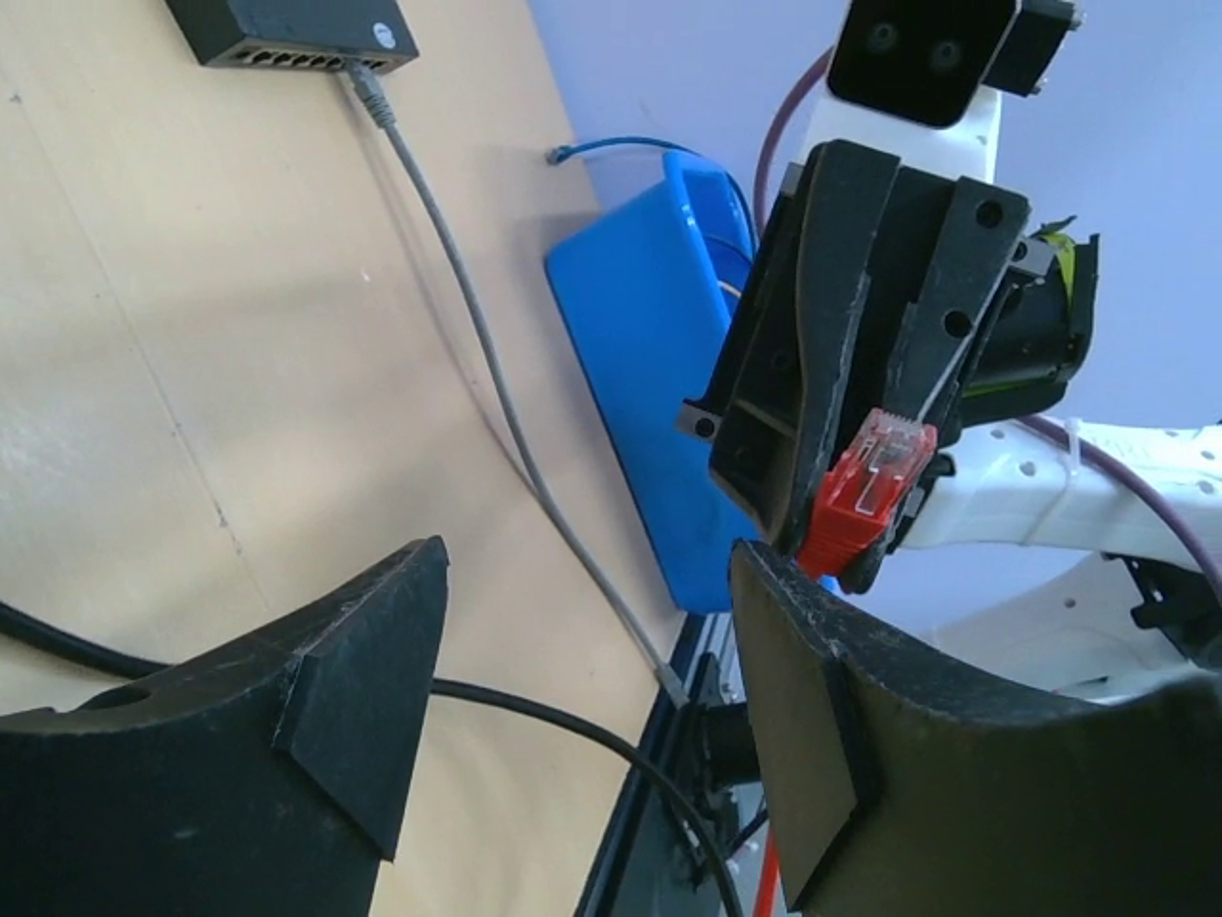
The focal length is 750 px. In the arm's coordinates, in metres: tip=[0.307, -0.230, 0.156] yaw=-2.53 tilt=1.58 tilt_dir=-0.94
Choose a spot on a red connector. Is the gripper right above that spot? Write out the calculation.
Red connector: pixel (884, 459)
Where the gripper would land: (105, 695)
Error right in the picture ≈ 0.014 m
Error up in the picture ≈ 0.011 m
Picture right, in the arm's axes = (cos(yaw), sin(yaw)) = (cos(-2.53), sin(-2.53)) = (-0.819, -0.574)
Picture up, in the arm's axes = (-sin(yaw), cos(yaw)) = (0.574, -0.819)
Move = error right × picture right + error up × picture up = 0.014 × (-0.819, -0.574) + 0.011 × (0.574, -0.819) = (-0.005, -0.017) m
Goal = tip + move = (0.307, -0.230) + (-0.005, -0.017) = (0.302, -0.247) m
Length of the move = √((-0.005)² + (-0.017)²) = 0.018 m
Lined up (within 0.02 m)? 0.018 < 0.02, so yes
